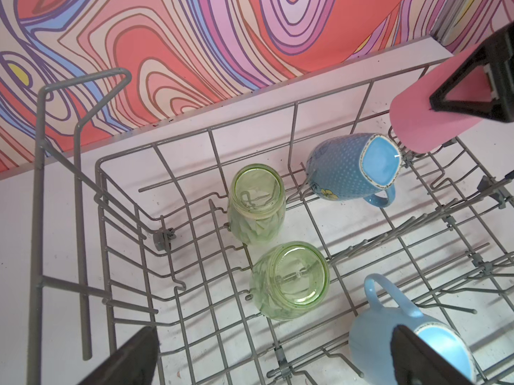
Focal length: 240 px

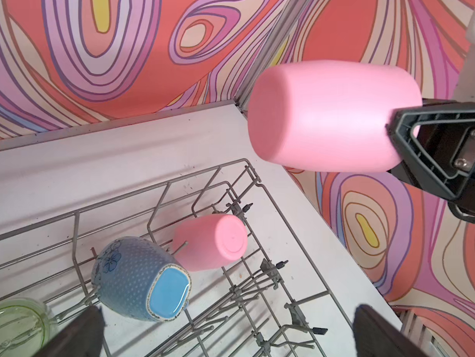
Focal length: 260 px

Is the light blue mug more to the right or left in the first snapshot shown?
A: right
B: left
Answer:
A
